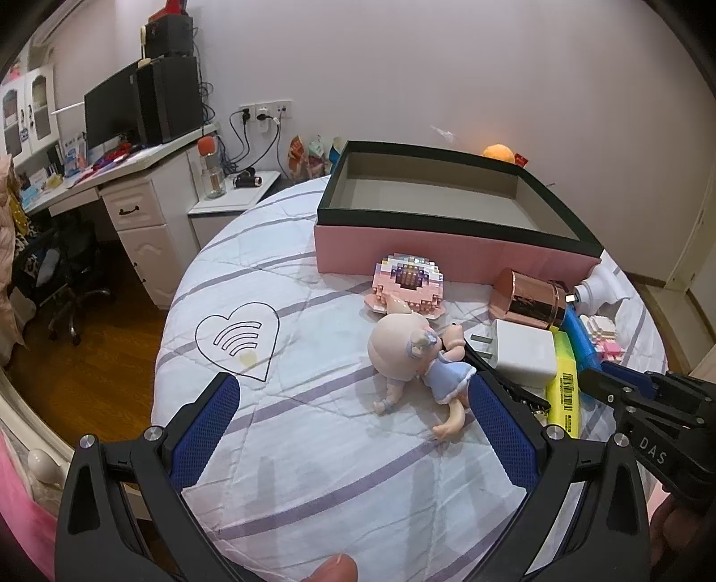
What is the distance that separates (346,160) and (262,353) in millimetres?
297

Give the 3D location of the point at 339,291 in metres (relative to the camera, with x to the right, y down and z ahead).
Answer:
(-0.009, -0.003, 0.217)

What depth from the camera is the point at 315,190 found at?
0.357 metres

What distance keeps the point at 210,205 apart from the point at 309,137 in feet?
1.712

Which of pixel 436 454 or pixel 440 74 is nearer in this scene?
pixel 436 454

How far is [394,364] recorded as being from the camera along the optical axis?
0.142m

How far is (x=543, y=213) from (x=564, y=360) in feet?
0.786

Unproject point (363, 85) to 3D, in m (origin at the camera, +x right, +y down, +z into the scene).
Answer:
(0.049, -0.866, 0.899)

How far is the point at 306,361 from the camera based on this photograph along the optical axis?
0.555ft

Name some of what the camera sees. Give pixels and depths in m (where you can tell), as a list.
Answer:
- blue dress [449,376]: 0.134 m
- rose-gold canister [528,300]: 0.168 m
- white charger [524,349]: 0.155 m
- monitor [112,112]
- pink brick shell [407,287]: 0.195 m

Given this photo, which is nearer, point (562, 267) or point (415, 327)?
point (415, 327)

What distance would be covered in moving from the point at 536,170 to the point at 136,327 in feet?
7.044

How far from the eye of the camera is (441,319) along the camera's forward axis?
19.8 centimetres

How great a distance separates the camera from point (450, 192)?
0.366 meters

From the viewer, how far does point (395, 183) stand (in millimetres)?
377

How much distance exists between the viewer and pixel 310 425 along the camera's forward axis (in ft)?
0.455

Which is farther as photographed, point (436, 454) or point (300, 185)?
point (300, 185)

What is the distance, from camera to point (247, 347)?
6.83 inches
